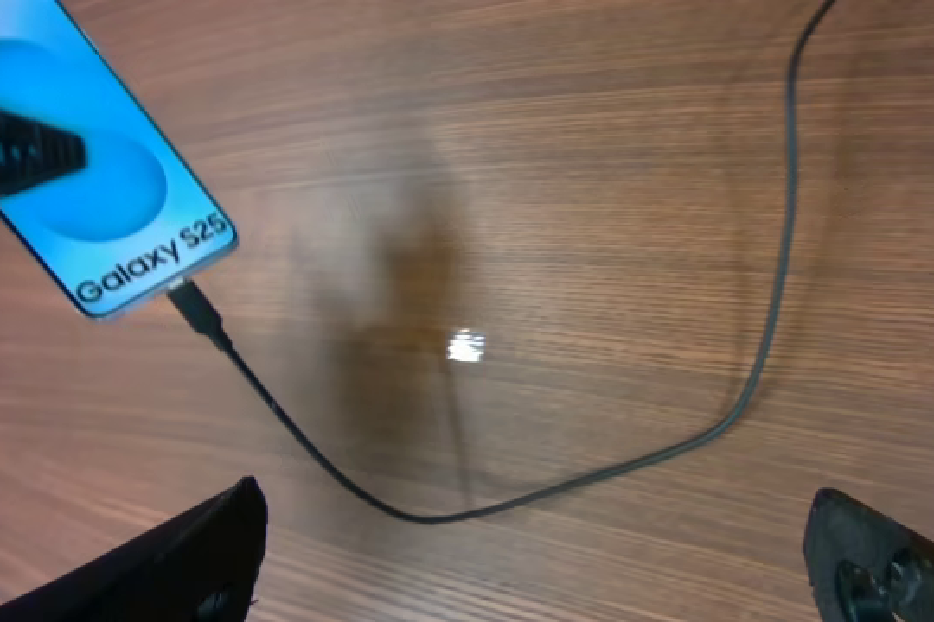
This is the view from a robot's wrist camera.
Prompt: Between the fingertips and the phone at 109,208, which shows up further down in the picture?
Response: The fingertips

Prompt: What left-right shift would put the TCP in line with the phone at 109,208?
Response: Left by 7.0 inches

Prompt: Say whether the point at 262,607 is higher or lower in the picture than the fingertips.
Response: Lower

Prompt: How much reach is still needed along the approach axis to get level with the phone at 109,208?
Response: ~6.0 inches

